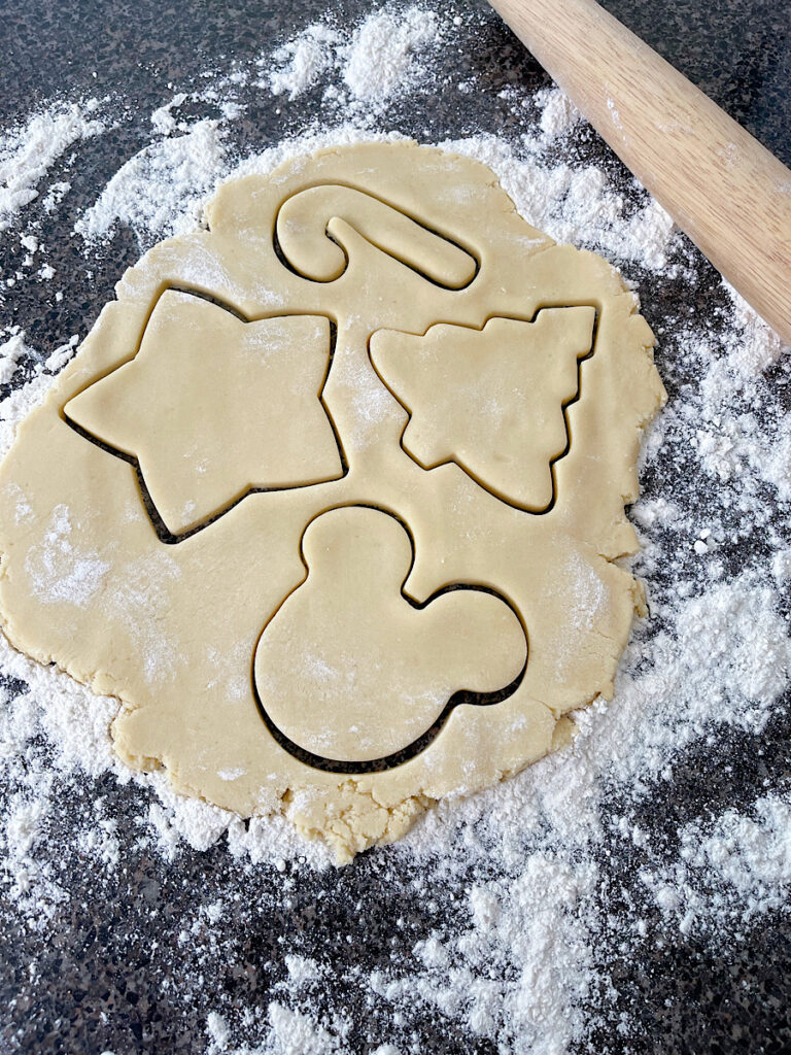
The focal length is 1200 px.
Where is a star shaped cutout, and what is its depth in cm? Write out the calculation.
Pixel: (216, 408)
Edge pixels: (79, 430), (321, 392)
Span in pixels = sqrt((321 - 79)**2 + (430 - 392)**2) = 245 px
Physical span ~ 7.3 cm
Depth = focal length * physical span / span in pixels = 1200 * 7.3 / 245 = 35.8 cm
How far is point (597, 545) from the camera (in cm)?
34.5
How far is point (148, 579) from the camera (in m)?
0.342
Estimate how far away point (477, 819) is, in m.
0.328
